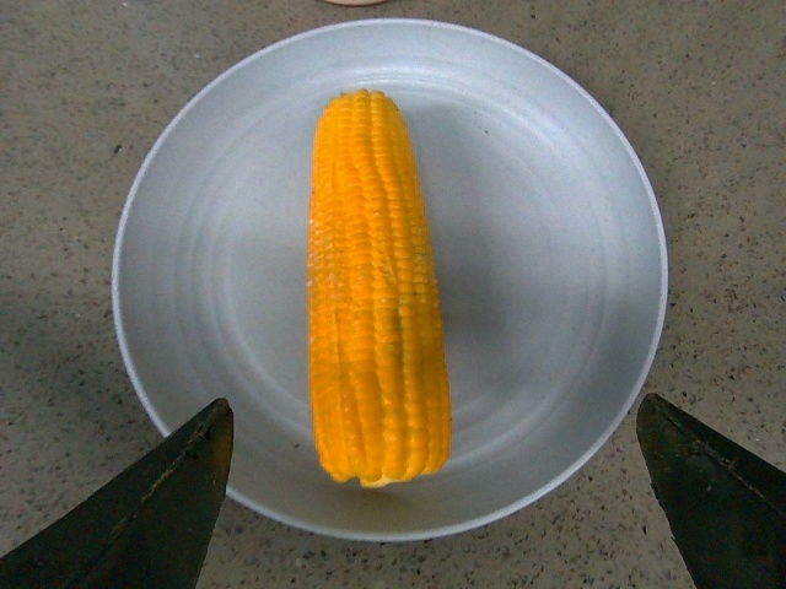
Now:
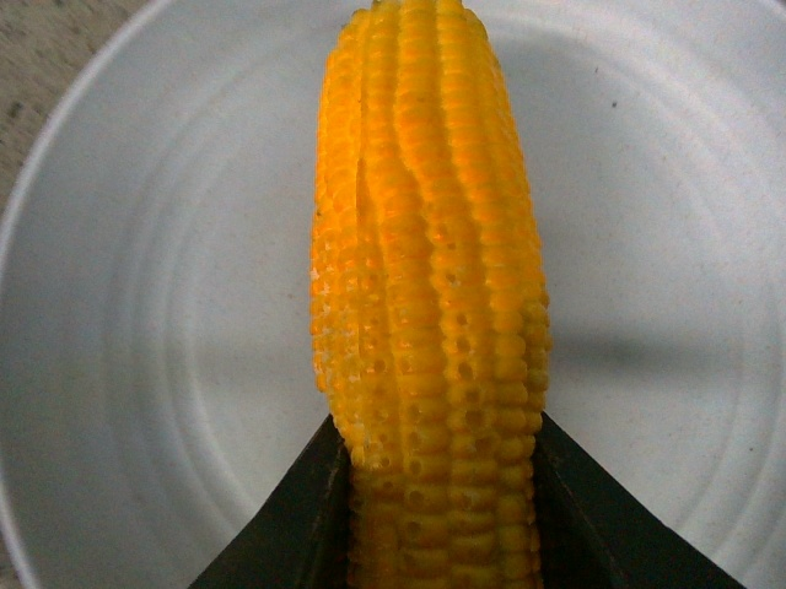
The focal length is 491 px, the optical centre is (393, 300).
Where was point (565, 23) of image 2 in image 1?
[454, 86]
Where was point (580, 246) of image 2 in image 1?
[467, 214]
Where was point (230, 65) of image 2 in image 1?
[253, 116]
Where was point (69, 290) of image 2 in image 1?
[157, 244]
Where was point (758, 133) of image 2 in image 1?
[567, 143]
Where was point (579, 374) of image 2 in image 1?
[468, 289]
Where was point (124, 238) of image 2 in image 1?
[188, 216]
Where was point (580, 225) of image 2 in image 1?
[467, 202]
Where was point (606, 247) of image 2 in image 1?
[483, 214]
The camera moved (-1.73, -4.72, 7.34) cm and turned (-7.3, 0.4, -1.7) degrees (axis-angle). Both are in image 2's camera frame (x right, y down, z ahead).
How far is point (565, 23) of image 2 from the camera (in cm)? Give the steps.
Match in image 1: (454, 86)
Lens distortion: small
Corrected for the turn = (454, 86) rotated by (7.3, -0.4, 1.7) degrees = (462, 9)
Shift in x = 462 - 565 = -103 px
Pixels from centre = 462 - 393 = 69 px
Depth = (focal length * move right - pixels from centre * move ahead) / shift = (491 * (-1.73) - 69 * 7.34) / (-103) = (-849.43 - 506.46) / (-103) = -1355.89 / (-103) = 13.2 cm
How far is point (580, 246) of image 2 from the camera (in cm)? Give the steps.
Match in image 1: (467, 214)
Lens distortion: small
Corrected for the turn = (467, 214) rotated by (7.3, -0.4, 1.7) degrees = (469, 150)
Shift in x = 469 - 580 = -111 px
Pixels from centre = 469 - 393 = 76 px
Depth = (focal length * move right - pixels from centre * move ahead) / shift = (491 * (-1.73) - 76 * 7.34) / (-111) = (-849.43 - 557.84) / (-111) = -1407.27 / (-111) = 12.7 cm
